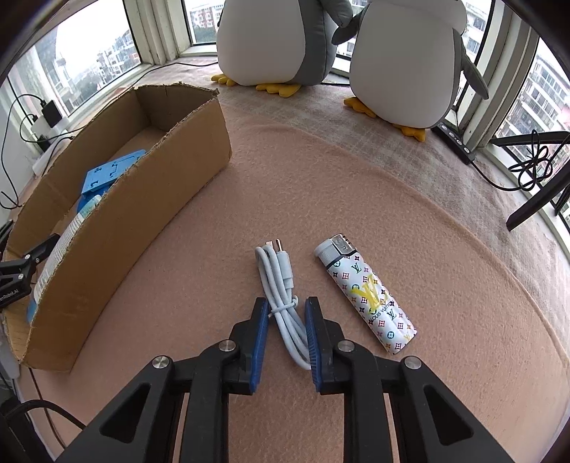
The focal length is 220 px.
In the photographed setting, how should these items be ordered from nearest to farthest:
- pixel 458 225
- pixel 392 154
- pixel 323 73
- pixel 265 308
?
pixel 265 308 → pixel 458 225 → pixel 392 154 → pixel 323 73

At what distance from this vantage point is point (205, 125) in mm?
121

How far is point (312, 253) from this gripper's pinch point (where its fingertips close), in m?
0.04

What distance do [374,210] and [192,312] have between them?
144 mm

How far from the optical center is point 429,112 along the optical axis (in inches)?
6.28

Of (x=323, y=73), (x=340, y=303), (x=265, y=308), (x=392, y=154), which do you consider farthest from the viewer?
(x=323, y=73)

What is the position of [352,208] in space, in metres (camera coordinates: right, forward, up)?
(0.048, 0.154, 0.028)

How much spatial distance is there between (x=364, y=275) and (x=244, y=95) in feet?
0.85

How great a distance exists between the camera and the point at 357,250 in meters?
0.14

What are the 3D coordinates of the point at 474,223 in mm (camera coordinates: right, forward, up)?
(179, 152, 23)

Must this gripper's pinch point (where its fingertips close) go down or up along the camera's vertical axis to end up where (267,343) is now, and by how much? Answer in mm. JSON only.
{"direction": "down", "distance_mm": 19}

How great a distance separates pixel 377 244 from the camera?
0.466ft

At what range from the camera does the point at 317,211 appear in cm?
15.3

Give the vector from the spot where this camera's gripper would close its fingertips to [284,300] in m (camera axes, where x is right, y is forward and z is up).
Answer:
(-0.002, -0.013, 0.008)

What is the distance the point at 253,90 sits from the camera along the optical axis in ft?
0.78

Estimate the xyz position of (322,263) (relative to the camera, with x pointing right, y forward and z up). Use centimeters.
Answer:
(2.2, 13.7, -1.0)

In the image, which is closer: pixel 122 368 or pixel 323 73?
pixel 122 368

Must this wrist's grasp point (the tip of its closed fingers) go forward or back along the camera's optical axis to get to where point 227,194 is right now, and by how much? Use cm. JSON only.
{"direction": "forward", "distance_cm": 3.2}

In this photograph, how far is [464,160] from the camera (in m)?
0.18

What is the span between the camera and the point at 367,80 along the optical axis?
0.17 m

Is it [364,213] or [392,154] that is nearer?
[364,213]

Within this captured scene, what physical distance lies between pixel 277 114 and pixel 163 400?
25.3 centimetres

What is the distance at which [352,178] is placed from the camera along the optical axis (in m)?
0.17

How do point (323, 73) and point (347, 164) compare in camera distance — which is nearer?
point (347, 164)

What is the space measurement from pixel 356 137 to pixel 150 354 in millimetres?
253

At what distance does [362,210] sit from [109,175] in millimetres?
231

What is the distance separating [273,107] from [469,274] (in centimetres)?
25.8
